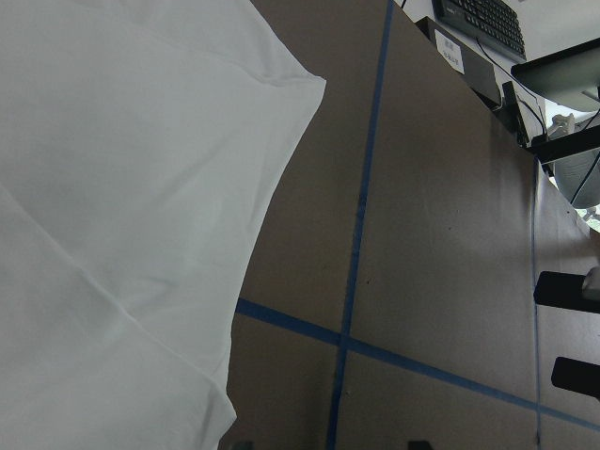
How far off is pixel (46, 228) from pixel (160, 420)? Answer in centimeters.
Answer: About 11.7 centimetres apart.
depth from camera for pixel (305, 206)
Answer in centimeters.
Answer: 35.5 centimetres.
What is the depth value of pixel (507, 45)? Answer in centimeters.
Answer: It's 103.8 centimetres away.
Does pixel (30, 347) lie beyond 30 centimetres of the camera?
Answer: No.
